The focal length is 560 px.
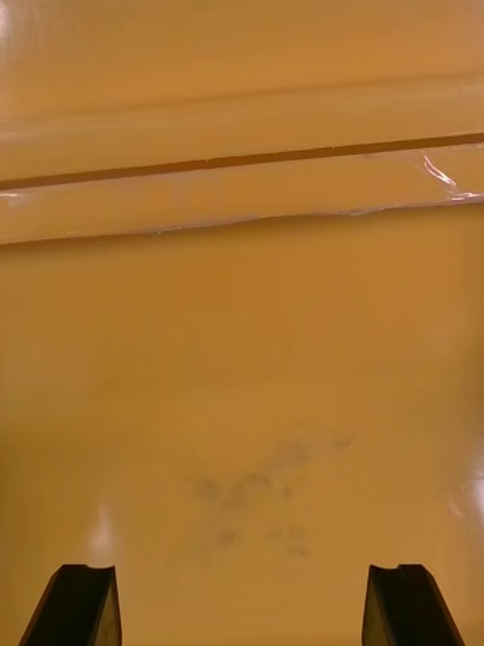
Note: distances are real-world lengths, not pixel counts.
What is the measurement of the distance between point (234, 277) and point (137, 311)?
0.142 feet

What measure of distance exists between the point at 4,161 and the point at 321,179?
3.46 inches

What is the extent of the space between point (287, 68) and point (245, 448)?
161 mm

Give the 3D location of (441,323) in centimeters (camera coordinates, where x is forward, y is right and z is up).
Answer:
(23.7, 8.5, 0.0)

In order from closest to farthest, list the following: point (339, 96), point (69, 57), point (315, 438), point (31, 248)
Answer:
1. point (339, 96)
2. point (69, 57)
3. point (31, 248)
4. point (315, 438)

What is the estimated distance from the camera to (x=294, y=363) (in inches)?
9.53

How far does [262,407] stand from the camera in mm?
249

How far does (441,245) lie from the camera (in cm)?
22.6

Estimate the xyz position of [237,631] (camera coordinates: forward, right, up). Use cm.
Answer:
(29.0, -0.3, -16.0)

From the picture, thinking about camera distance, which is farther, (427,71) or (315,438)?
(315,438)

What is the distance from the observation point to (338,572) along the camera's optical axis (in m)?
0.278

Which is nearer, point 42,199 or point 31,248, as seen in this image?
point 42,199

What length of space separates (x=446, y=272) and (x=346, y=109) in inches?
4.17

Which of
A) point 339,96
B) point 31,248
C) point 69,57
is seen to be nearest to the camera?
point 339,96

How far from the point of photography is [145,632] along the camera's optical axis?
29.0cm

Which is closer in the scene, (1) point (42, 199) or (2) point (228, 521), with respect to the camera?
(1) point (42, 199)

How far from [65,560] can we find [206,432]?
0.101 m

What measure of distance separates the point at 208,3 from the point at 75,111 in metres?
0.063

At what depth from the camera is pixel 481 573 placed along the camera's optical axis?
0.280 metres

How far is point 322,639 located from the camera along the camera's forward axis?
11.50 inches

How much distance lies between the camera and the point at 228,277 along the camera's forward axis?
230mm

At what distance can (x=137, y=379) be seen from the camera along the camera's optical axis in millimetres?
244

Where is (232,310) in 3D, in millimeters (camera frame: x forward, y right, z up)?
(234, -4, 5)
